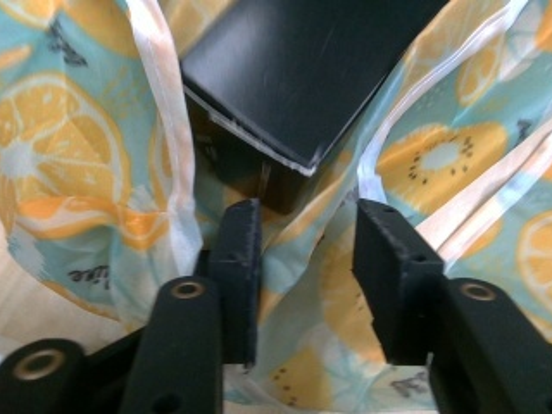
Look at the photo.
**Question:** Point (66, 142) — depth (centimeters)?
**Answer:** about 9.2 cm

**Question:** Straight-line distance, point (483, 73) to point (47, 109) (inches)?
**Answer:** about 5.6 in

